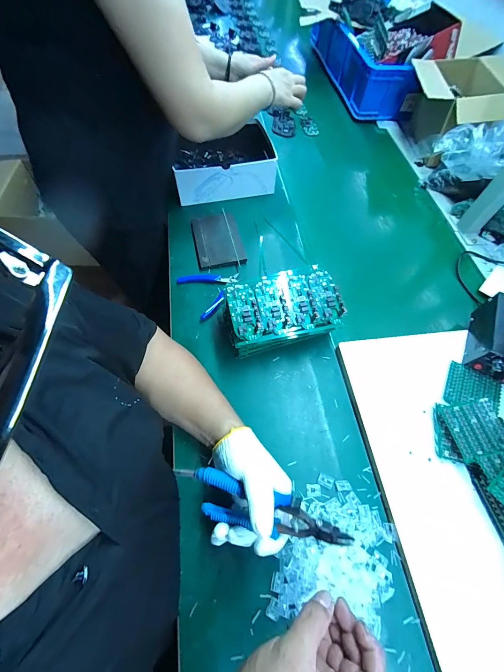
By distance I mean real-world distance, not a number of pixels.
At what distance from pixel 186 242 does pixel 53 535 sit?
56.9 centimetres

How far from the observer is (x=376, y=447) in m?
0.470

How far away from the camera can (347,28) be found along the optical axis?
90.8cm

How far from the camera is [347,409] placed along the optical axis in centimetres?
50.1

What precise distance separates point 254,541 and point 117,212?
2.109 feet

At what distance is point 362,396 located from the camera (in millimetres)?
510

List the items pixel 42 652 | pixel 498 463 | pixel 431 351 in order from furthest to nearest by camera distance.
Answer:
pixel 431 351 > pixel 498 463 > pixel 42 652

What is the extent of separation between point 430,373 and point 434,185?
23.30 inches

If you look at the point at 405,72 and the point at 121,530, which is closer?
the point at 121,530

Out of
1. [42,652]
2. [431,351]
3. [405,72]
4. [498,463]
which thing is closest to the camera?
[42,652]

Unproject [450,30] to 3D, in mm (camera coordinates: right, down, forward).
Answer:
(555, -854, 823)

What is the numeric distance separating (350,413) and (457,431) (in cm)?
15.7

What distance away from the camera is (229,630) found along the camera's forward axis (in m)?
0.358

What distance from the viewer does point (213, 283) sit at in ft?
1.965

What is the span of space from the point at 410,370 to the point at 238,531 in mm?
380

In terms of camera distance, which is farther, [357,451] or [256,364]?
[256,364]

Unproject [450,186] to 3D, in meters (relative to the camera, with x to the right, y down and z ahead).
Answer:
(0.534, -0.403, 0.791)

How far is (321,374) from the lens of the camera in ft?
1.717

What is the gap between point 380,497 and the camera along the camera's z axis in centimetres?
43.3

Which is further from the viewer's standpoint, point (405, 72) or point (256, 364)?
point (405, 72)

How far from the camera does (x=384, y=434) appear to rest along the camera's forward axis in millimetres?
478

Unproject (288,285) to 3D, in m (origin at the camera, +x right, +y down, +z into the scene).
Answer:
(0.063, -0.087, 0.505)

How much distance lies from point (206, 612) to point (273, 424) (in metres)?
0.248
